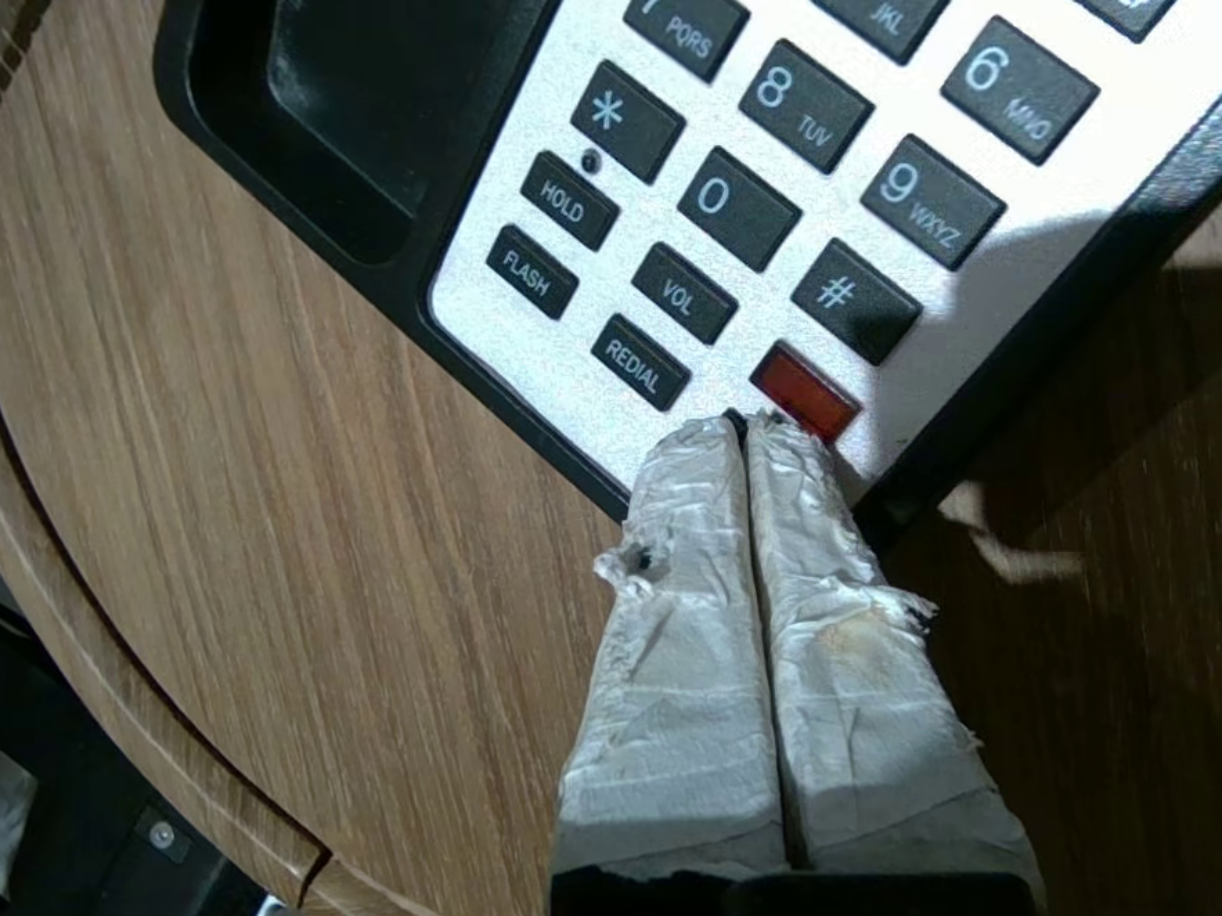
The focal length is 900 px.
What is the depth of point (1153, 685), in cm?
14.5
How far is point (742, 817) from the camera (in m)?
0.072
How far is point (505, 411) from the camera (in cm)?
14.2
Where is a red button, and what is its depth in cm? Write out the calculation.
Position in the image: (785, 378)
Endpoints: (763, 360), (845, 428)
Size in pixels = sqrt((845 - 763)^2 + (428 - 360)^2) = 107 px
Physical size ≈ 1.5 cm
Distance = focal length * physical size / size in pixels = 900 * 1.5 / 107 = 12.6 cm
